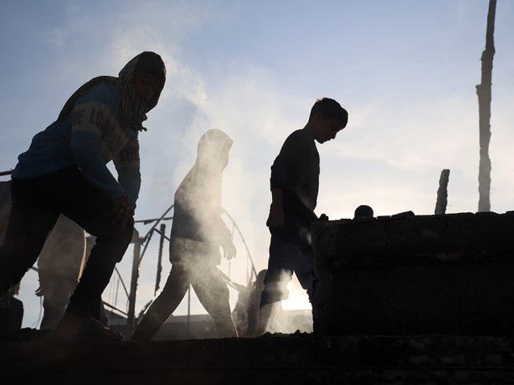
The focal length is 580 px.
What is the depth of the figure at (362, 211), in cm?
731.2
